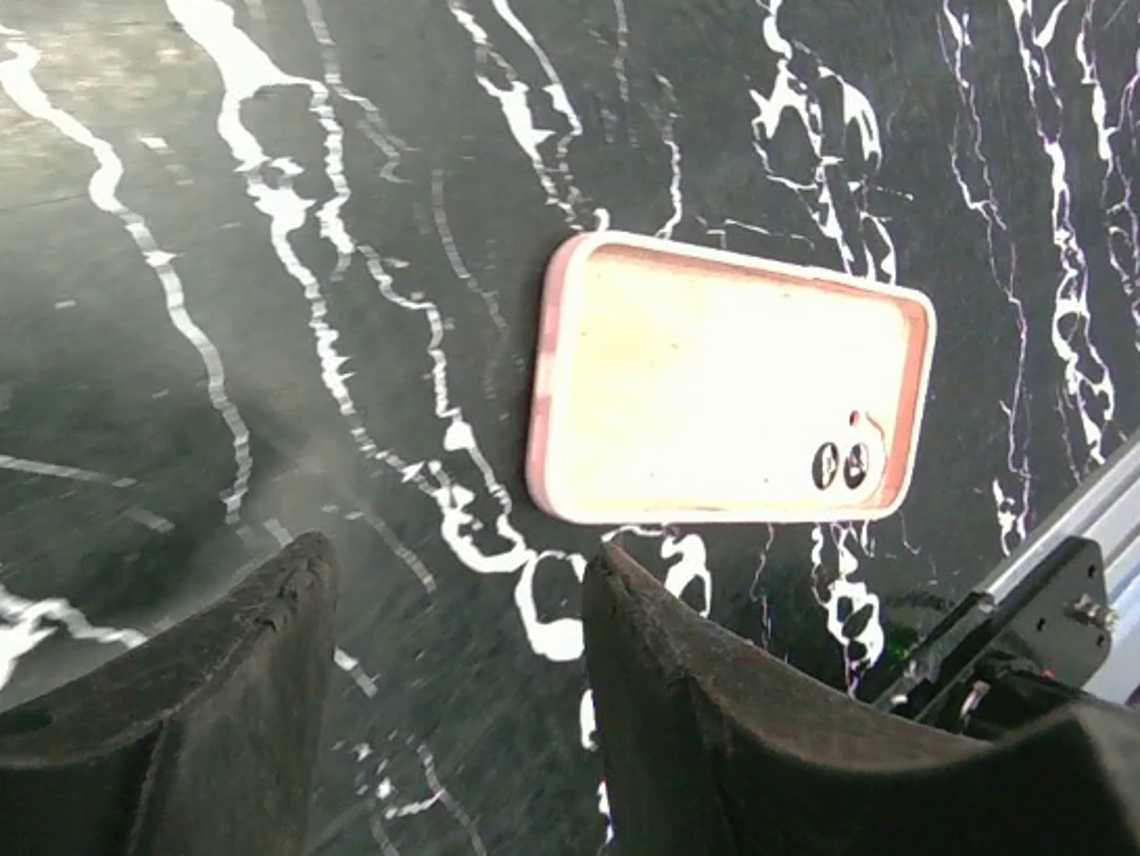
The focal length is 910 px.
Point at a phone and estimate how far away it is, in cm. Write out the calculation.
Location: (729, 362)
Edges: (718, 520), (745, 257)
Span in the image = sqrt((745 - 718)^2 + (520 - 257)^2) = 264 px
Actual span: about 7.7 cm
Depth = focal length * actual span / span in the image = 910 * 7.7 / 264 = 26.5 cm
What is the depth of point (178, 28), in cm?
17.8
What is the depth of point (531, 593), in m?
0.246
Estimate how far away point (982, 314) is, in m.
0.331
